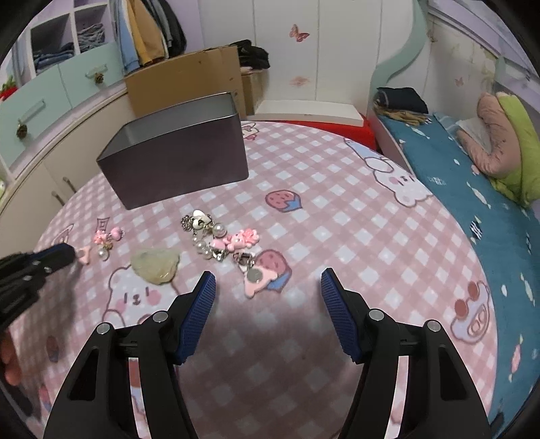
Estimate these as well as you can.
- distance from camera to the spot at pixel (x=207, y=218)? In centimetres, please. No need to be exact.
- 17 centimetres
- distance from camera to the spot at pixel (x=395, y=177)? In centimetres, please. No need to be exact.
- 19 centimetres
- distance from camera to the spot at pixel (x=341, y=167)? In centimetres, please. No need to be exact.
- 21 centimetres
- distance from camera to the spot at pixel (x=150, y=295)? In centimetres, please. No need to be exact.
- 13 centimetres
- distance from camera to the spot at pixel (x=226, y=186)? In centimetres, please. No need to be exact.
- 20 centimetres
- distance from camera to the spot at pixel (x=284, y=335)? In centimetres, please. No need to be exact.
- 11 centimetres
